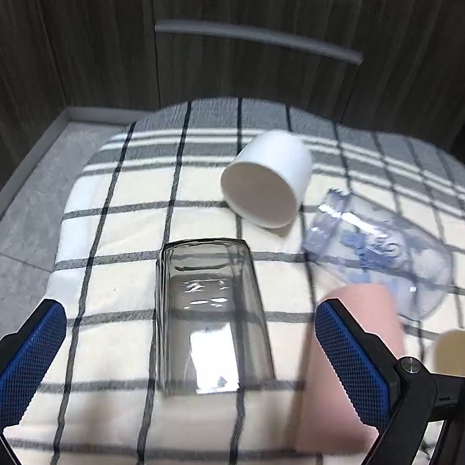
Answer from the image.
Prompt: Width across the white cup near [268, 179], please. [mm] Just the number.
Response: 61

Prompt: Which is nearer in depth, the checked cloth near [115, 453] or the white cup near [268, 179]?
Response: checked cloth

